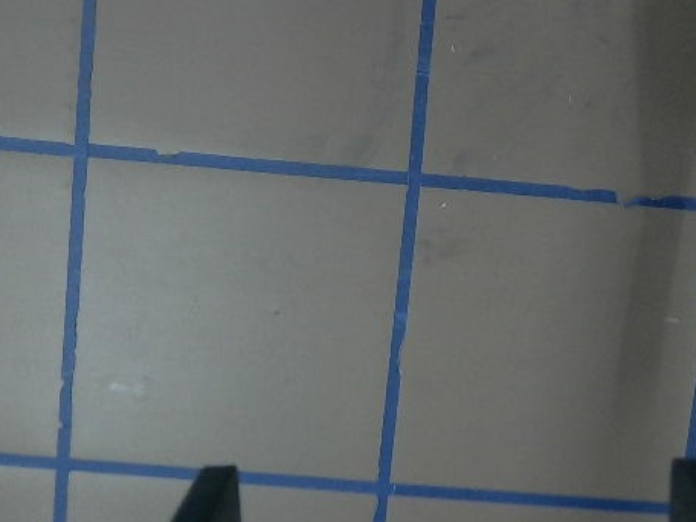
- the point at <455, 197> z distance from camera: 52.4 cm.
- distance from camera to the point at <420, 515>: 56.2 cm.
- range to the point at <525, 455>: 55.1 cm.
